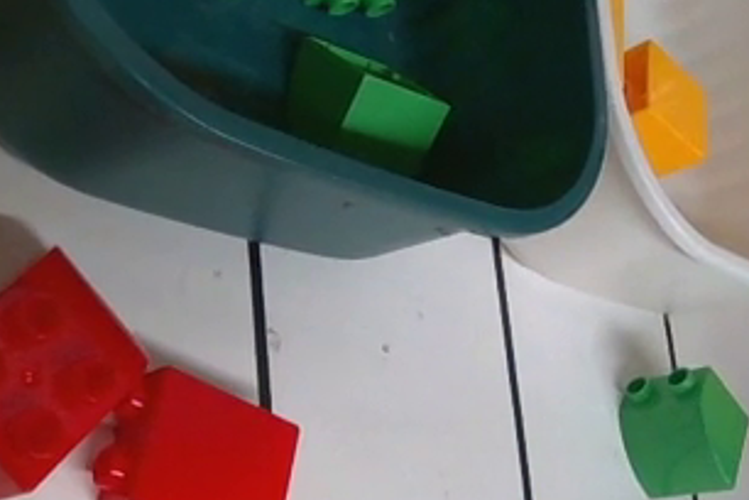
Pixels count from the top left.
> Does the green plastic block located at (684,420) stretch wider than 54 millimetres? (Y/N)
N.
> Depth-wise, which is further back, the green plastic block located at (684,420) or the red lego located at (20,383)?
The green plastic block.
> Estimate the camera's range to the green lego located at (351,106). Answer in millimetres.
Roughly 245 millimetres.
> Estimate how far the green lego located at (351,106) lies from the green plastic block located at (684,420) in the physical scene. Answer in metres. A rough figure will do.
Roughly 0.16 metres.
